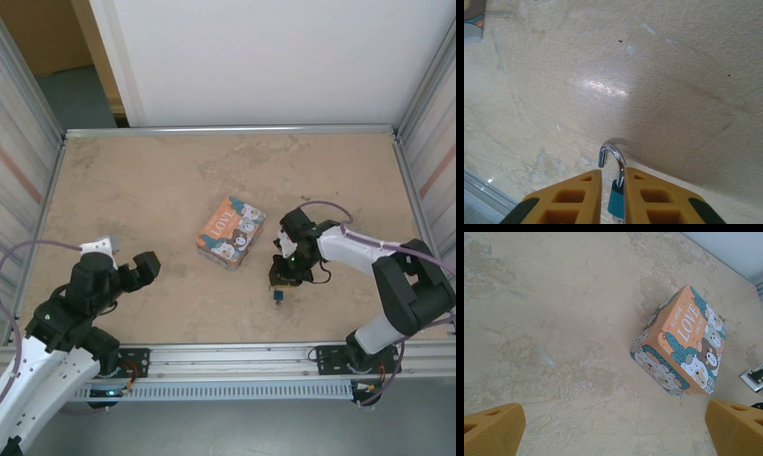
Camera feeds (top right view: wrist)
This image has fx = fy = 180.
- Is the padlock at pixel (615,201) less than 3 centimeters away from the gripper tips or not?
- yes
